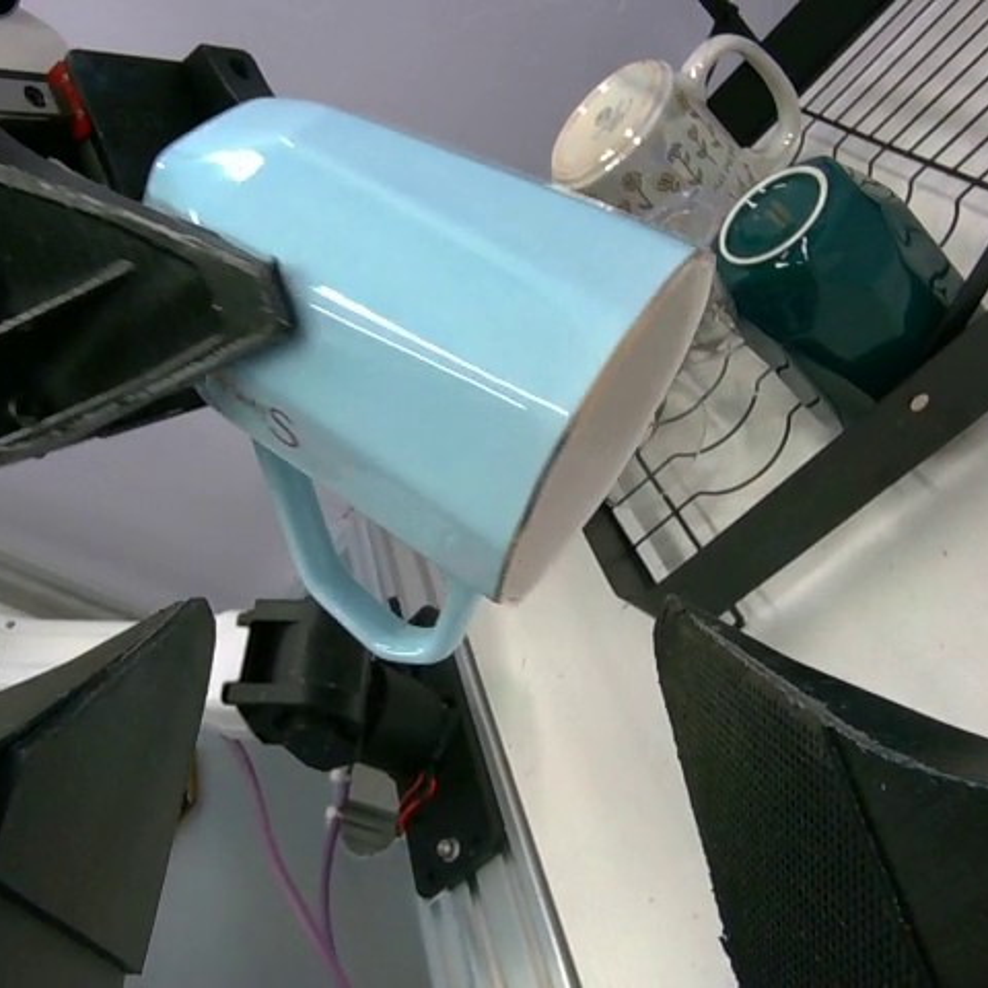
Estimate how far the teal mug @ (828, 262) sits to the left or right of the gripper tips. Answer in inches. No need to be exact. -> right 6
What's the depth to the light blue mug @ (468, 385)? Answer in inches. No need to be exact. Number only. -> 5
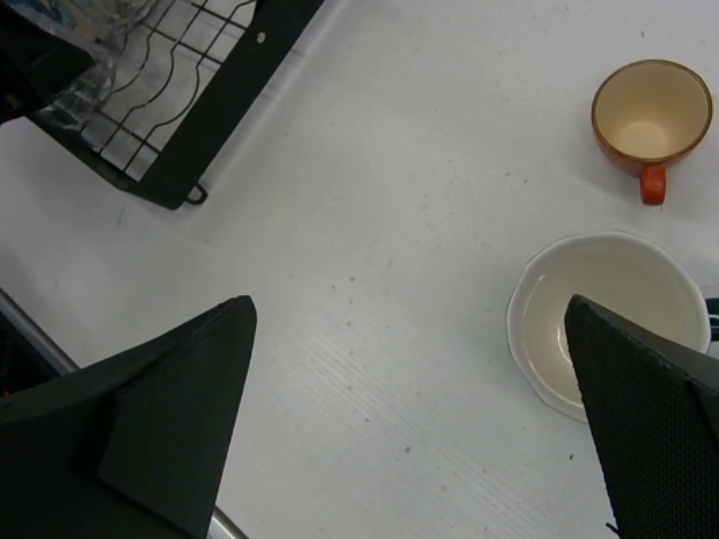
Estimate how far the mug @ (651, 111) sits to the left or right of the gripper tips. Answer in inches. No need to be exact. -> right 6
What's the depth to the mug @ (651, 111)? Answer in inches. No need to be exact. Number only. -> 13
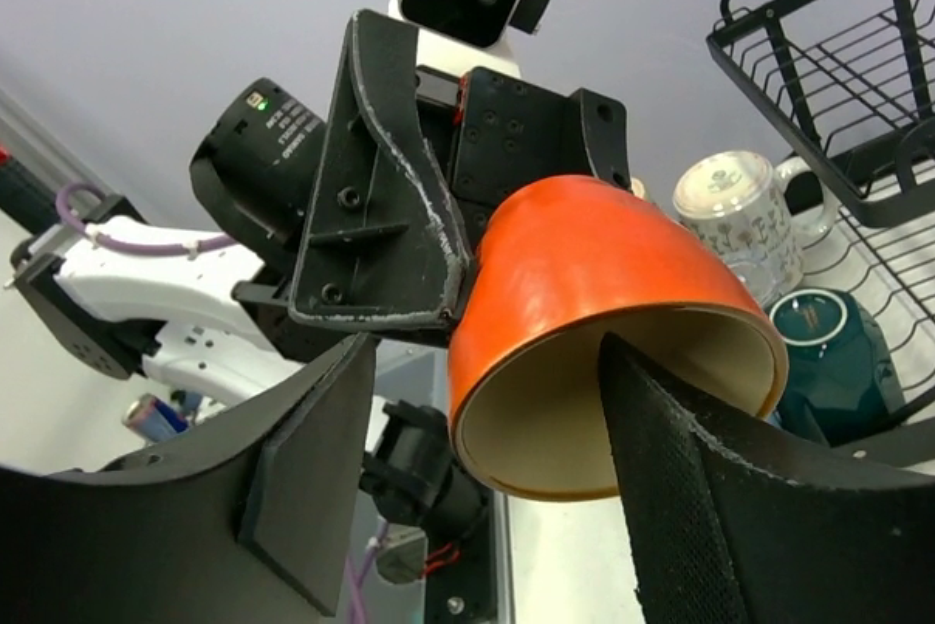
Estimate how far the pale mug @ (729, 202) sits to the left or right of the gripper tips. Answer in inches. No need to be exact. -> right 8
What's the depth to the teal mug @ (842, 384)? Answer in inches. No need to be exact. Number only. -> 15
